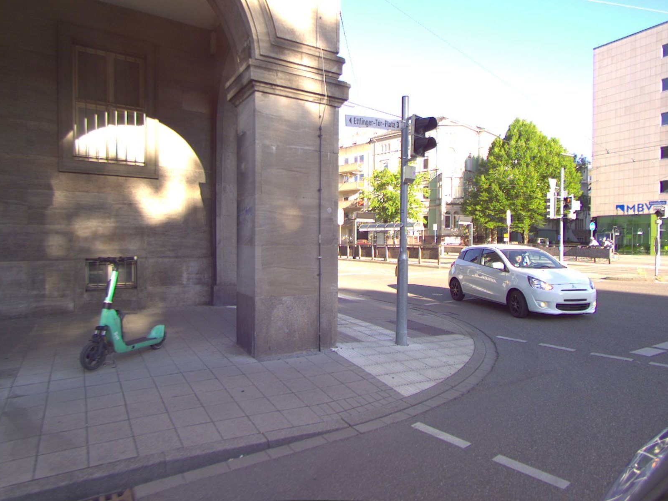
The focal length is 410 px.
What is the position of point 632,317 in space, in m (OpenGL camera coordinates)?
(5.88, -1.28, -8.41)

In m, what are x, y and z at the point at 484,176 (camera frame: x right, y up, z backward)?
(17.18, 8.10, -47.97)

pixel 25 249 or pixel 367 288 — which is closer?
pixel 25 249

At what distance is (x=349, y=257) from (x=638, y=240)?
35.8m

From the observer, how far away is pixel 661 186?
43.1 m

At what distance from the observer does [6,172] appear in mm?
6319

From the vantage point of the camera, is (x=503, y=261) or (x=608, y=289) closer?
(x=503, y=261)

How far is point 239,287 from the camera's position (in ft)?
18.1

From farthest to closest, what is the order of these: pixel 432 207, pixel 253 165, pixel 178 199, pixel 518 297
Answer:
pixel 432 207 > pixel 518 297 > pixel 178 199 > pixel 253 165

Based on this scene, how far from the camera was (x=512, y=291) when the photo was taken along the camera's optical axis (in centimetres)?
921

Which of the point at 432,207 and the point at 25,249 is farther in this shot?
the point at 432,207

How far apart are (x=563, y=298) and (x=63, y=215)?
930 centimetres

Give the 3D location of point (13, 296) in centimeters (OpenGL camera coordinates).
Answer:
(-508, -70, -640)

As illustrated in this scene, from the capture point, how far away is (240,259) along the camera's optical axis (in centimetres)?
544

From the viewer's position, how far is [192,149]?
7864mm

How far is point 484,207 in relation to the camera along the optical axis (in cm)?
4768

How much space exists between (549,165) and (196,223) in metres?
48.9

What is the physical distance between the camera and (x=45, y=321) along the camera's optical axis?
6.19 meters

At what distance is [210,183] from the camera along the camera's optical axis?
8.06 metres

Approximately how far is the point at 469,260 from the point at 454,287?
1039 millimetres

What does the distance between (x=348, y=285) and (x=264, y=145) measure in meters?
9.69

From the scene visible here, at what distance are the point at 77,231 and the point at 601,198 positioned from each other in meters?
53.7

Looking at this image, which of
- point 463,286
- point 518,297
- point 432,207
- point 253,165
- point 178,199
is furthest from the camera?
point 432,207
